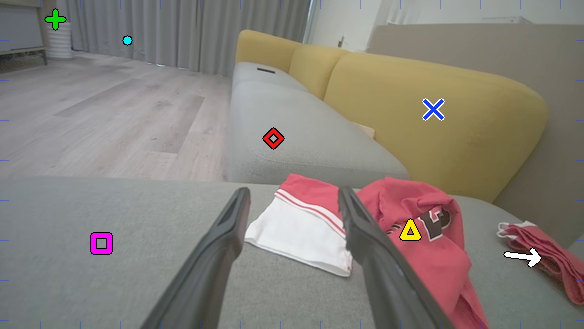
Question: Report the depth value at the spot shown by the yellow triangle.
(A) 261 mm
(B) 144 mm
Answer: A

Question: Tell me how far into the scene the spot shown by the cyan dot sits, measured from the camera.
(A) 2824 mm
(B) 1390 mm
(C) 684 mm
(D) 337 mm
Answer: A

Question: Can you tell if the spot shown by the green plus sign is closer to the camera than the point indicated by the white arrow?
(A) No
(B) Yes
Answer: A

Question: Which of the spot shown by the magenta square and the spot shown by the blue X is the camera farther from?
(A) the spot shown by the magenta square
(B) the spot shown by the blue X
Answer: B

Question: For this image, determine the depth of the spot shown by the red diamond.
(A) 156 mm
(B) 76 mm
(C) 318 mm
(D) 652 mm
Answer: D

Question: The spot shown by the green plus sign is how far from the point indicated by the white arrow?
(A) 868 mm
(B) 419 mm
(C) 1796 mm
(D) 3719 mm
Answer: D

